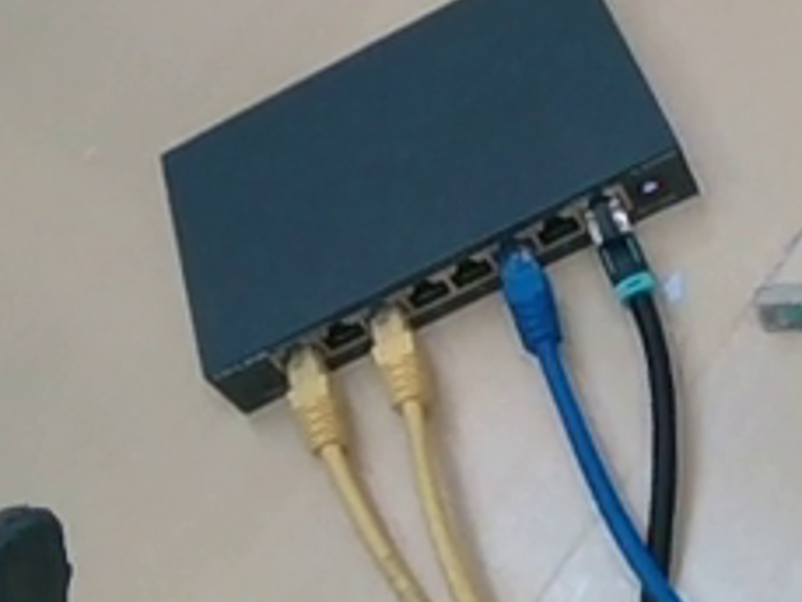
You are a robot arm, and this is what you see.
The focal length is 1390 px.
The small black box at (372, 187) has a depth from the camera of 0.427 metres.
